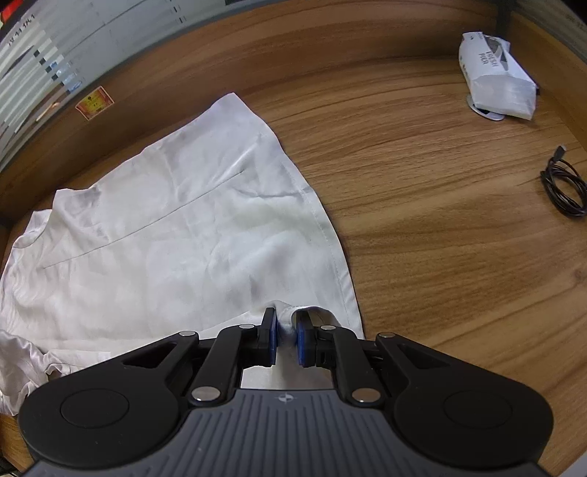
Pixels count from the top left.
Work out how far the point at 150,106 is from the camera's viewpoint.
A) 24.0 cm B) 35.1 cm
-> B) 35.1 cm
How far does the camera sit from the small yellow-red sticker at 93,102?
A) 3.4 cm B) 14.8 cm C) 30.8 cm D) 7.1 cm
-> C) 30.8 cm
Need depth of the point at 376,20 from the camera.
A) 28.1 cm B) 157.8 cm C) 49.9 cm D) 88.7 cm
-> A) 28.1 cm
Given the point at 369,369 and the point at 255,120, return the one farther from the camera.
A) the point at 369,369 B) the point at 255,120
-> B) the point at 255,120
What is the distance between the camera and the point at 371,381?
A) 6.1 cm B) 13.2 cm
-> A) 6.1 cm
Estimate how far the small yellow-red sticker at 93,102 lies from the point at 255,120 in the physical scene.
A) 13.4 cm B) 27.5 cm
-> B) 27.5 cm
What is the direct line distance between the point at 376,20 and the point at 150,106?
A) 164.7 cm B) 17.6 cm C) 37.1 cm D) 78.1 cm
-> C) 37.1 cm
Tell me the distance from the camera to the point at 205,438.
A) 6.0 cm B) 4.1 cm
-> B) 4.1 cm
